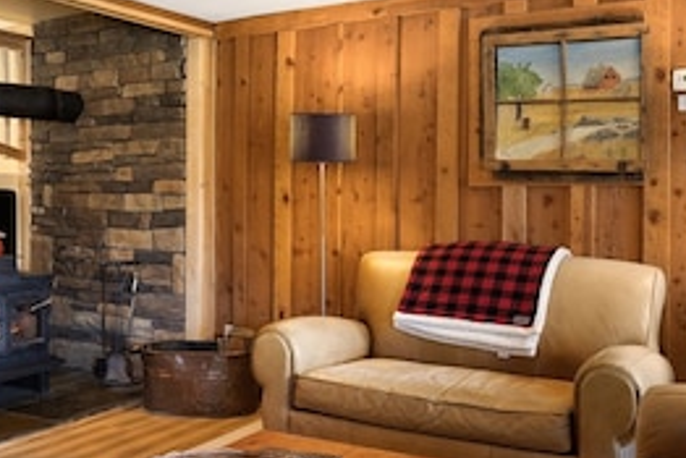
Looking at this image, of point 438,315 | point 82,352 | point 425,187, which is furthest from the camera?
point 82,352

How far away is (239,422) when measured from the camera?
15.4ft

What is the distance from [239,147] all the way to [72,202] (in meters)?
1.34

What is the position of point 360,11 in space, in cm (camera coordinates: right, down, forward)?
(8, -112, 489)

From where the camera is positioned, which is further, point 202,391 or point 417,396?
point 202,391

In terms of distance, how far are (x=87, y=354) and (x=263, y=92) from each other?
207 centimetres

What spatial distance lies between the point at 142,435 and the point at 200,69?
7.34 ft

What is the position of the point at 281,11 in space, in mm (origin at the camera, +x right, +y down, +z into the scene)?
(-349, -1181, 5125)

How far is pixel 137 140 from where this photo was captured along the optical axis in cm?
556

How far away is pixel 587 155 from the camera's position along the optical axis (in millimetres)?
4244

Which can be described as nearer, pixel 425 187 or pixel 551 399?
pixel 551 399

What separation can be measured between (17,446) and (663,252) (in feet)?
10.2

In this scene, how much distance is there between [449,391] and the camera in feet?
10.8

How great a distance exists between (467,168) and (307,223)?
0.99 meters

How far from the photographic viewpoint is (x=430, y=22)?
15.5 ft

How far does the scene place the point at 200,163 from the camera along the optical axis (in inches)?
212

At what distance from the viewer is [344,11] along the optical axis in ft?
16.2

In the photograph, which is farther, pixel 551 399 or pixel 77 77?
pixel 77 77

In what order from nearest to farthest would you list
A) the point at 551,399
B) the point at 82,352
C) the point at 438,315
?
the point at 551,399 → the point at 438,315 → the point at 82,352

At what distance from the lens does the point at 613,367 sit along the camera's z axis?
2.93 m

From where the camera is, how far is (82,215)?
5.82 meters

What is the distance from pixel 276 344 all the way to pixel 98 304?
2.39m

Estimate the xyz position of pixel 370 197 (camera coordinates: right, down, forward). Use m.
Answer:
(0.14, -0.15, 4.85)
